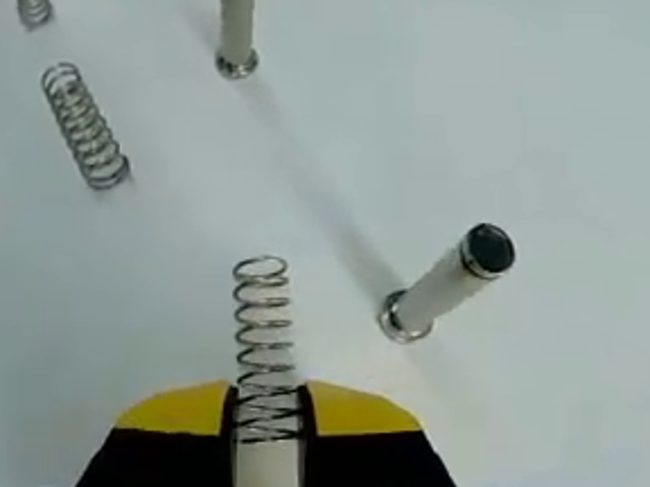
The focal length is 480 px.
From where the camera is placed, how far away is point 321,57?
0.184 metres

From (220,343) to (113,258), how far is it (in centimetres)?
4.3

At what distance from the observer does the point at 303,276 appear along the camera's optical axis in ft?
0.481

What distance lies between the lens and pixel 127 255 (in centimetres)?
13.9

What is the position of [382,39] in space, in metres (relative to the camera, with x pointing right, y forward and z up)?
(0.027, 0.194, 0.087)

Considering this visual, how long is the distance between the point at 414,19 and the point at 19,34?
184 millimetres

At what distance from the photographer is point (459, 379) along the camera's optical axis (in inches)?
5.57

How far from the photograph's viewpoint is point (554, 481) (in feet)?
0.433

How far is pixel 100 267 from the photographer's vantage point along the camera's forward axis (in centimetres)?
13.6

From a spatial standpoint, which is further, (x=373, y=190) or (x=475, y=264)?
(x=373, y=190)

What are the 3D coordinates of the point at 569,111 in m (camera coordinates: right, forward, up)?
(0.117, 0.197, 0.057)

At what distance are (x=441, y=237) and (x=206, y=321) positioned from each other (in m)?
0.081

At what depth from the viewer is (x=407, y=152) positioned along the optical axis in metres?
0.171

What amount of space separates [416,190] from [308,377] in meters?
0.074

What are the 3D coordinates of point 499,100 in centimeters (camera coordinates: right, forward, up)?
(7.7, 19.1, 5.9)

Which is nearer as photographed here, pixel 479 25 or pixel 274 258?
pixel 274 258

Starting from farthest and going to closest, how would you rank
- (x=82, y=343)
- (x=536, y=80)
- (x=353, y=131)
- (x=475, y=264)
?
(x=536, y=80) > (x=353, y=131) > (x=82, y=343) > (x=475, y=264)

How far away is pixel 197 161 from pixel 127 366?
72mm

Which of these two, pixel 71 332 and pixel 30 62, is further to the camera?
pixel 30 62

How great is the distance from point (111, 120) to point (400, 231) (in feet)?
0.360

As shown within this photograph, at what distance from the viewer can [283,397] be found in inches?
4.98

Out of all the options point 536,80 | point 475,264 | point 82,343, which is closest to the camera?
point 475,264

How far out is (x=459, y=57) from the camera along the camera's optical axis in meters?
0.198
